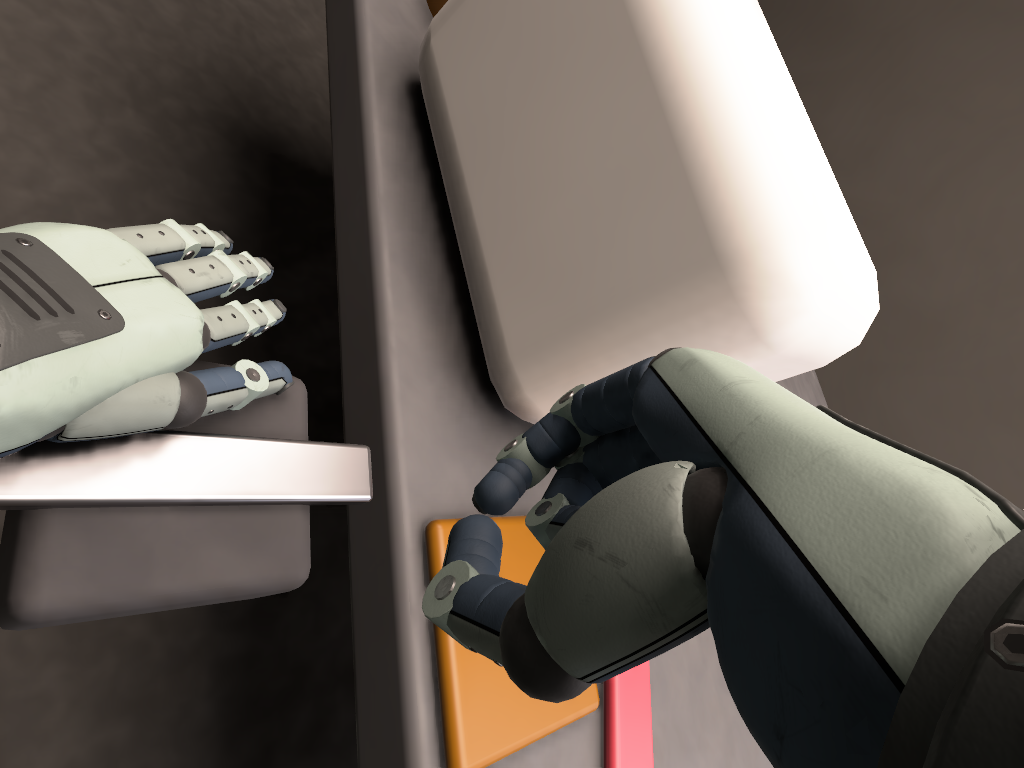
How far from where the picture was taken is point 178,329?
161 millimetres

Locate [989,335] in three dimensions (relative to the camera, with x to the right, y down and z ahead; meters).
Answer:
(1.615, -0.164, 1.799)

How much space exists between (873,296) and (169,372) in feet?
1.25

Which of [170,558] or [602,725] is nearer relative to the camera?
[170,558]

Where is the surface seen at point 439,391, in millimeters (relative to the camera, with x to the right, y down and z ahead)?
(-49, 5, 360)

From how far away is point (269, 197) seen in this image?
1.19 m

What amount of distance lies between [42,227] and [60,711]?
0.84 metres

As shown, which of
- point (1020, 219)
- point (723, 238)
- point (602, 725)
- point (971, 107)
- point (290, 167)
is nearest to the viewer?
point (723, 238)

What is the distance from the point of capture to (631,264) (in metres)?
0.29

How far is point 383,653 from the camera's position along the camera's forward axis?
0.29 meters

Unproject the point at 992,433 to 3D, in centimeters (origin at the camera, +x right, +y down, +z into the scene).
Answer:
(158.7, 16.3, 175.7)

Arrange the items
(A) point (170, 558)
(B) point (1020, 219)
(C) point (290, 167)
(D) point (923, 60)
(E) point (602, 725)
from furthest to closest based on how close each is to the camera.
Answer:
1. (D) point (923, 60)
2. (B) point (1020, 219)
3. (C) point (290, 167)
4. (E) point (602, 725)
5. (A) point (170, 558)

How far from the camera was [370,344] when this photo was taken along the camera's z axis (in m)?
0.35

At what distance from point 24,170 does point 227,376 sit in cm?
102.0

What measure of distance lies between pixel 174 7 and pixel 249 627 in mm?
1301

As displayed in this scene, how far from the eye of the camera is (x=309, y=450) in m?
0.22

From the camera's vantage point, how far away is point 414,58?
475 millimetres

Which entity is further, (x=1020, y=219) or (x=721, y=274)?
(x=1020, y=219)

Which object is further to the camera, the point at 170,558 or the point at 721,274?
the point at 721,274

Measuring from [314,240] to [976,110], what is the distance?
2329 mm

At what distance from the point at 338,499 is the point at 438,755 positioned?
0.16 meters

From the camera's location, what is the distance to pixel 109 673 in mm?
732

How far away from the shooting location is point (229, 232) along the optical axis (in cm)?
108.6
